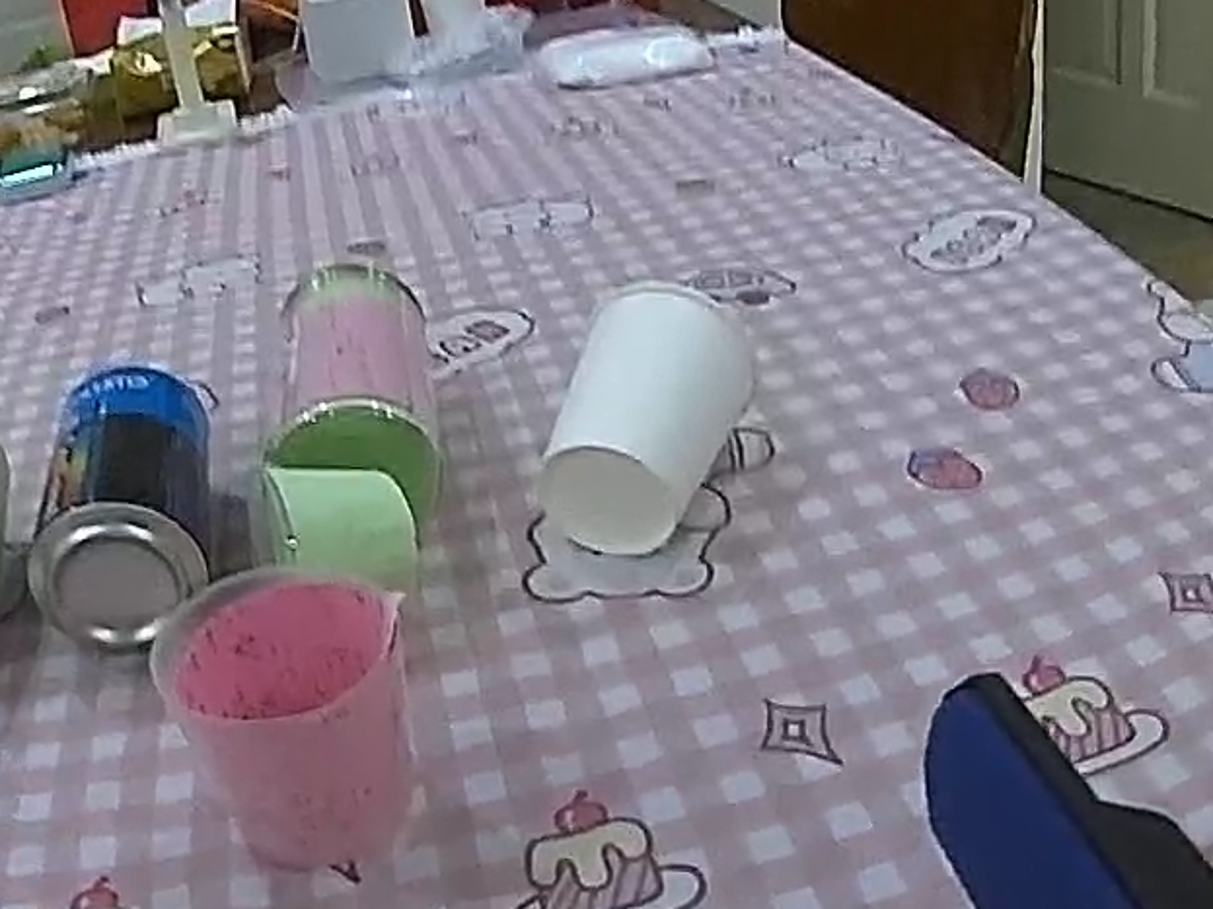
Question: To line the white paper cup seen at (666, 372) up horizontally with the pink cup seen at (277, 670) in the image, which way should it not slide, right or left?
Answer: right

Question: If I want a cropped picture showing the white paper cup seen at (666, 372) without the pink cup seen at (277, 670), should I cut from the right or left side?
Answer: left

